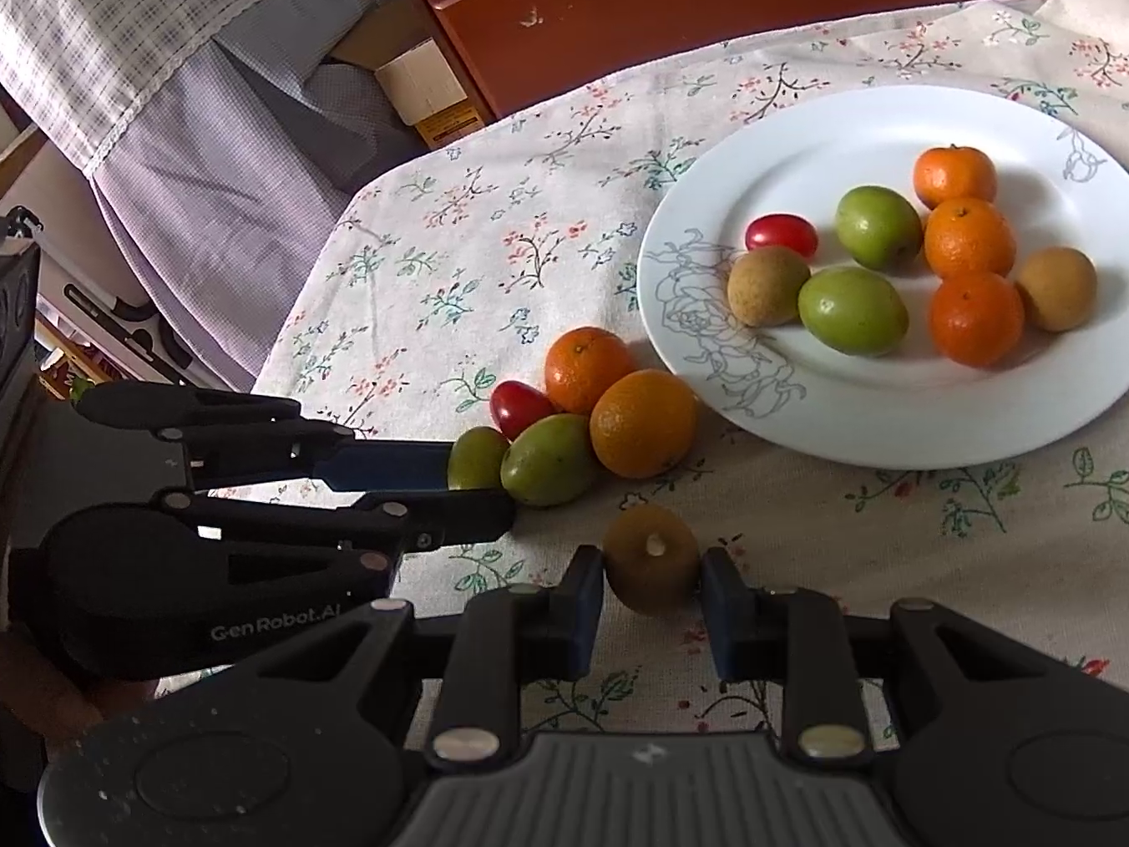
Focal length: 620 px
What would you say the width of the orange @ <645, 421> is? (in centimetres) A rough figure will do.
About 4 cm, judging by the image.
Which is farther out, the orange @ <645, 421> or the brown kiwi @ <649, 549>?
The orange is further.
The brown fruit @ <1057, 281> from the brown kiwi @ <649, 549>, distance? (in centimetres) A rough figure will do.
Around 14 cm, point to point.
At what distance from the camera does the plate @ <904, 409> appear? (in centimetres) A rough figure will do.
Looks like 17 cm.
